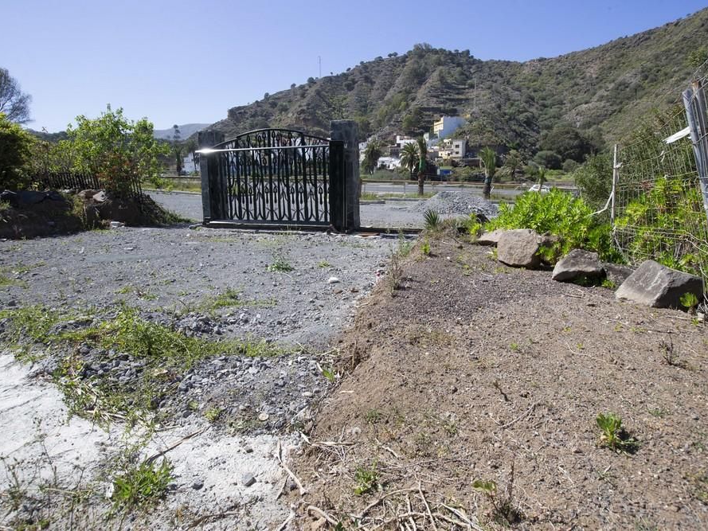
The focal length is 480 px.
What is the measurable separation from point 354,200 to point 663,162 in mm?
5759

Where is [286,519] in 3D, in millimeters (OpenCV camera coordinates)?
(-273, 1028, 1935)

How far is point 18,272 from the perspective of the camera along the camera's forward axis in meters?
5.93

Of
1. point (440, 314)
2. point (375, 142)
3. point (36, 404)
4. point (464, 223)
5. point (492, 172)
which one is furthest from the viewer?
point (375, 142)

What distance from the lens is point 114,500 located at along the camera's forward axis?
210 cm

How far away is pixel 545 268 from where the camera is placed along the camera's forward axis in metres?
4.98

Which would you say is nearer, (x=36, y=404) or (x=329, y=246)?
(x=36, y=404)

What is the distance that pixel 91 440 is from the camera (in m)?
2.58

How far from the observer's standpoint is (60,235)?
943cm

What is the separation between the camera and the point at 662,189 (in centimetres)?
439

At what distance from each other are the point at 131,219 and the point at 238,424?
379 inches

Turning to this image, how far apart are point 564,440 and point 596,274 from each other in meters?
2.77

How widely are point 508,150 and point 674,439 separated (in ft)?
233

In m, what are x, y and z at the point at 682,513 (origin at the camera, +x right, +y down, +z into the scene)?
(1.08, 0.82, 1.52)

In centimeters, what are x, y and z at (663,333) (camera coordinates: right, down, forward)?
(202, 44, 303)

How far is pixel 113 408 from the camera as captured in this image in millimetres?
2848

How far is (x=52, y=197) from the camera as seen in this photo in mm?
10323

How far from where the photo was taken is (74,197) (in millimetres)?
10737

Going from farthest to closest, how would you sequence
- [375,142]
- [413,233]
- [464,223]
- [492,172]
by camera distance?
[375,142] → [492,172] → [413,233] → [464,223]

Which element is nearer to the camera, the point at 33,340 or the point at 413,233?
the point at 33,340

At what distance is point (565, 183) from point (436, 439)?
36.2 m

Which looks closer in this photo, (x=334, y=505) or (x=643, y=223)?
(x=334, y=505)

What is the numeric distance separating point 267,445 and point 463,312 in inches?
72.7
